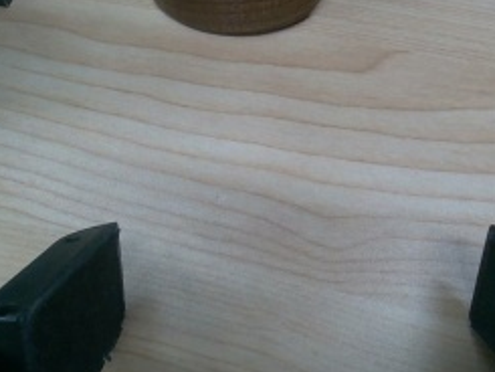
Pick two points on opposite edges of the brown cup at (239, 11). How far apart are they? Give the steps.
Physical span ~ 4.9 cm
Opposite edges: (164, 11), (312, 11)
Span in the image = 312 - 164 = 148 px
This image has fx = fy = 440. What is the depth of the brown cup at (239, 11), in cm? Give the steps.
Distance from the camera = focal length * physical span / span in the image = 440 * 4.9 / 148 = 14.6 cm
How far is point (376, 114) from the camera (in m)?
0.129
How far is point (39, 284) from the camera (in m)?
0.064
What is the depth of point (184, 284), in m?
0.105
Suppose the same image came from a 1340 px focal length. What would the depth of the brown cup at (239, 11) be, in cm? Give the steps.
Distance from the camera = focal length * physical span / span in the image = 1340 * 4.9 / 148 = 44.4 cm
